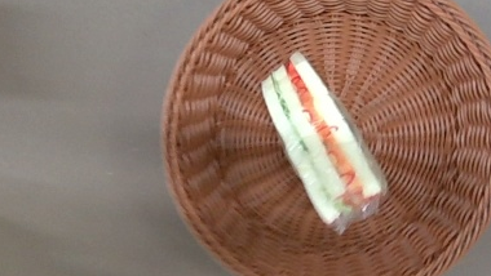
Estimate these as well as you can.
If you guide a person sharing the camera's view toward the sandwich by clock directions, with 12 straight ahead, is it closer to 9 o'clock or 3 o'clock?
3 o'clock.
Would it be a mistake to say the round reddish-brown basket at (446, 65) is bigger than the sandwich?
No.
